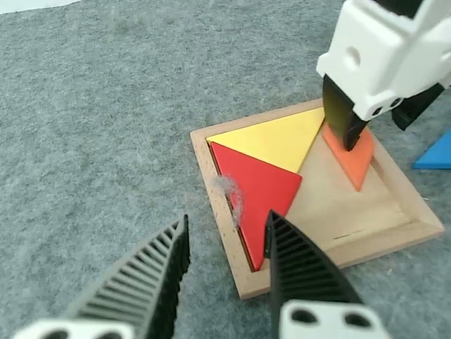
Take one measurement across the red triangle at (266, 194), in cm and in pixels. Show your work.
Actual span ≈ 3.9 cm
Endpoints: (242, 203), (300, 183)
Apparent span = √((300 − 242)² + (203 − 183)²) = 61 px
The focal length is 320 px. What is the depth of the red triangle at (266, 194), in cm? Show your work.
Depth = focal length × actual span ÷ apparent span = 320 × 3.9 ÷ 61 = 20.5 cm
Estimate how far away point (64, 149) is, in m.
0.247
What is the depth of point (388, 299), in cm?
17.0
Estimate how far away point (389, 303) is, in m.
0.169
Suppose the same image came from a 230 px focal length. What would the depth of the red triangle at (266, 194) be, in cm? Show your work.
Depth = focal length × actual span ÷ apparent span = 230 × 3.9 ÷ 61 = 14.7 cm
